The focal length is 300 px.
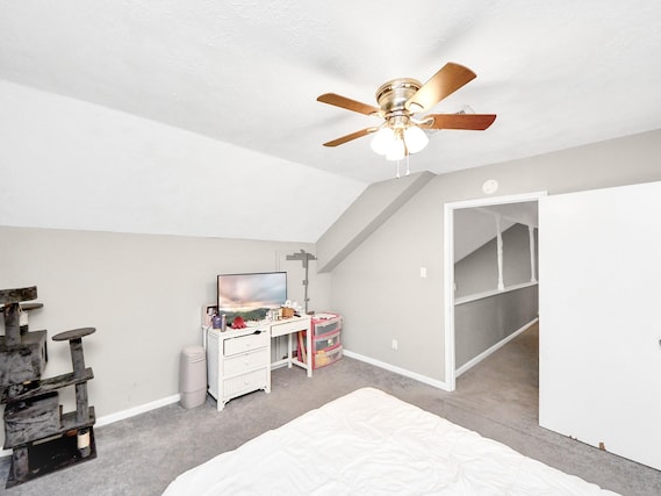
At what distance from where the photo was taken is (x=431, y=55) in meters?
1.34

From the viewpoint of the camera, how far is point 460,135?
2.24 meters

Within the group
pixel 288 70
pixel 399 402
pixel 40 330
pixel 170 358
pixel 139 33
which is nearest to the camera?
pixel 139 33

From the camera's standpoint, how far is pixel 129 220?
2.70 m

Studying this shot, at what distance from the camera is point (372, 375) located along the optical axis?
3.65m

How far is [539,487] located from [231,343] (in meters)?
2.55

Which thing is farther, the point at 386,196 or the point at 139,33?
the point at 386,196

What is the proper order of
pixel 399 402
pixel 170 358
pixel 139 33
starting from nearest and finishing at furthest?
pixel 139 33 < pixel 399 402 < pixel 170 358

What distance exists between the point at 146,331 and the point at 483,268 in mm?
4458

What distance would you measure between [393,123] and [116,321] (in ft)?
9.38

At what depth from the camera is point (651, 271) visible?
206 cm

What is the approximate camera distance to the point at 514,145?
8.03 ft

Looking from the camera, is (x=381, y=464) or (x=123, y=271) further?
(x=123, y=271)

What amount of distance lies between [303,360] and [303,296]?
855mm

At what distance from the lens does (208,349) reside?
3.13 metres

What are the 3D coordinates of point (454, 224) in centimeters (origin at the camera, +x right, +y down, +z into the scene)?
(149, -28, 357)

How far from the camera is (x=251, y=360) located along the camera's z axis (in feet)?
10.3

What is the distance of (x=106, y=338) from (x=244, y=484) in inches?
86.9

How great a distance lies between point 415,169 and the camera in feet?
10.2

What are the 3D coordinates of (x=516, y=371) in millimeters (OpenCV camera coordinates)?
(2305, 1524, 3693)

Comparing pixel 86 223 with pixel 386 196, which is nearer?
pixel 86 223

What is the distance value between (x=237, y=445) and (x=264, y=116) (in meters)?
2.43

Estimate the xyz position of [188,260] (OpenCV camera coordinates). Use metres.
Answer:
(-1.48, 0.13, 3.18)
